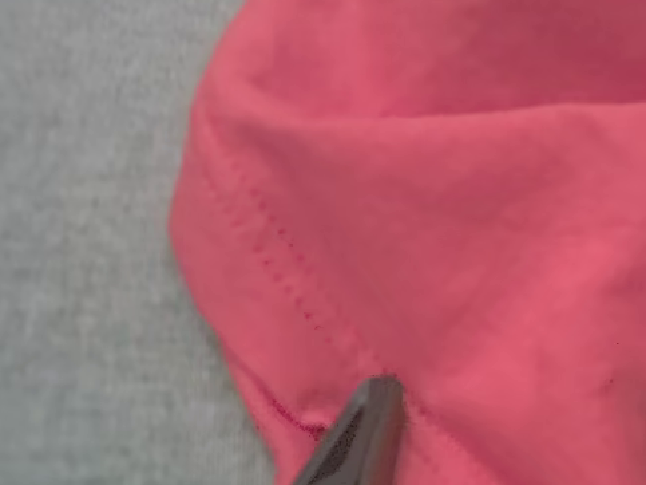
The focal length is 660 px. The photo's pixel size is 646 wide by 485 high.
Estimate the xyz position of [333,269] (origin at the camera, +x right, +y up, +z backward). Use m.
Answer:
(0.002, -0.004, -0.107)

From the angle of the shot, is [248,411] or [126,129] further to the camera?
[126,129]

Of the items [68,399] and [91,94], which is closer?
[68,399]

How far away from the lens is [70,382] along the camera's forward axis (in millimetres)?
103

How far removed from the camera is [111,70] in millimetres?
152

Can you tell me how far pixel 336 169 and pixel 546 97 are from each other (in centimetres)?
4.8

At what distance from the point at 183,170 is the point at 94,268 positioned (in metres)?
0.021

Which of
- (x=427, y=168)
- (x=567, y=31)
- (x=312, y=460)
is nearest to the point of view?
(x=312, y=460)

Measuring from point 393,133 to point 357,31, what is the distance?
1.26 inches

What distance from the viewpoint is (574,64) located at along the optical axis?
0.418 ft

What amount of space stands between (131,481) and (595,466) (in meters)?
0.062

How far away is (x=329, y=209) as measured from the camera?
0.356ft

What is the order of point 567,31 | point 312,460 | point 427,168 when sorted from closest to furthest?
point 312,460 → point 427,168 → point 567,31

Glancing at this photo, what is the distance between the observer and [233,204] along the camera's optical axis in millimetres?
114

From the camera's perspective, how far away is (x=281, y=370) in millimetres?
101

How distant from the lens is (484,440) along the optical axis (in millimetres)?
91

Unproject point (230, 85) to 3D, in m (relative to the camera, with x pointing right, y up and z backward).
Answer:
(-0.014, 0.025, -0.122)

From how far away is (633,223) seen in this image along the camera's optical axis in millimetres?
103

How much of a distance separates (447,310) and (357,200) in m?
0.022

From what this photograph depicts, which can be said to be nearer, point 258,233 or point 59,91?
point 258,233

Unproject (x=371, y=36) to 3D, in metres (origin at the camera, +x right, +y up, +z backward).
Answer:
(0.010, 0.038, -0.131)

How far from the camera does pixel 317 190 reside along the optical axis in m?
0.109

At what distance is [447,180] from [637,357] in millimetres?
41
